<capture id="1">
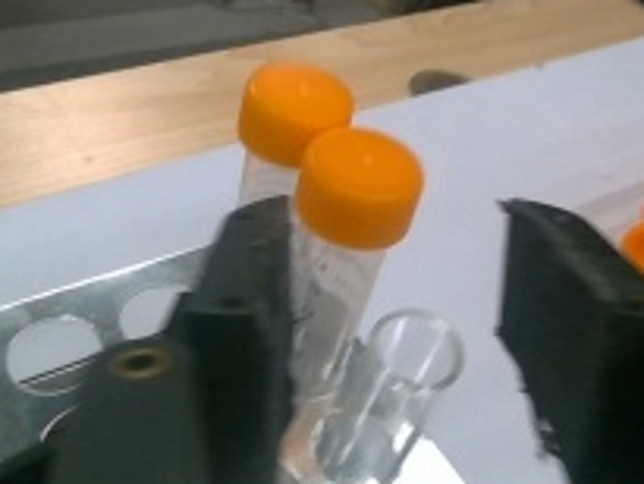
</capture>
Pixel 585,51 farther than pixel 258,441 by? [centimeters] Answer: 39.4
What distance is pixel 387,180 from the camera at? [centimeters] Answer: 11.1
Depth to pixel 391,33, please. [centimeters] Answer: 45.1
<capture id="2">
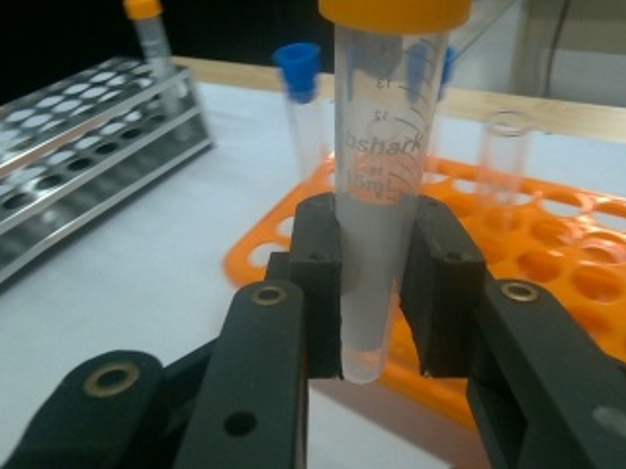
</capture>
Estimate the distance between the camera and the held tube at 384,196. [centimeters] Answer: 7.7
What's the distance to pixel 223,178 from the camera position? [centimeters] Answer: 35.1
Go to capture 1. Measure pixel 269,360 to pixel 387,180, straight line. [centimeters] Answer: 4.4
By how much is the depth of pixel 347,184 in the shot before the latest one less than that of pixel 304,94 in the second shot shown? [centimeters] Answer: 6.7
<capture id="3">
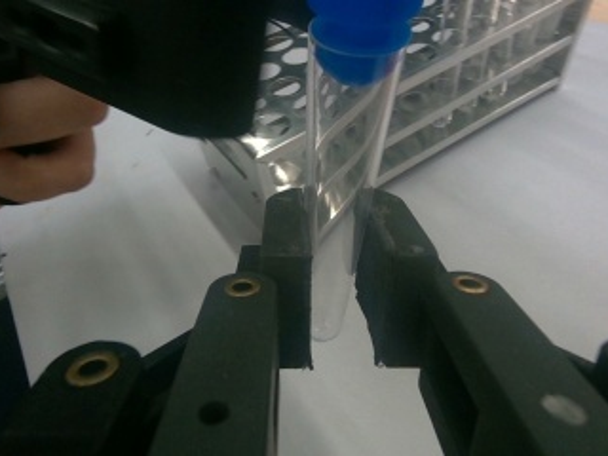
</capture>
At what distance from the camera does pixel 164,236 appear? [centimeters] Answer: 25.9
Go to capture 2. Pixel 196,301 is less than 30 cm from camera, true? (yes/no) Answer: yes
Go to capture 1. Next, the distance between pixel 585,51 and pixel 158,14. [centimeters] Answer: 141.5
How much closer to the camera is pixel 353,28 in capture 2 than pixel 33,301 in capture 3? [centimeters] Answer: 17.8
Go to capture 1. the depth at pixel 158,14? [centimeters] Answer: 168.8
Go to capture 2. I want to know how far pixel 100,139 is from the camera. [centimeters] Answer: 32.5
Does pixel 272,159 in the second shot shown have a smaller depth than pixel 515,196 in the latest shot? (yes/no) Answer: no
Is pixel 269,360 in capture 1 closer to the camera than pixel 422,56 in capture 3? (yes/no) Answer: yes
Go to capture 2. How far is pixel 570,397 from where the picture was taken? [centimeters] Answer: 5.0
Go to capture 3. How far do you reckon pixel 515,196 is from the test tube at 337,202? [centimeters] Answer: 20.6
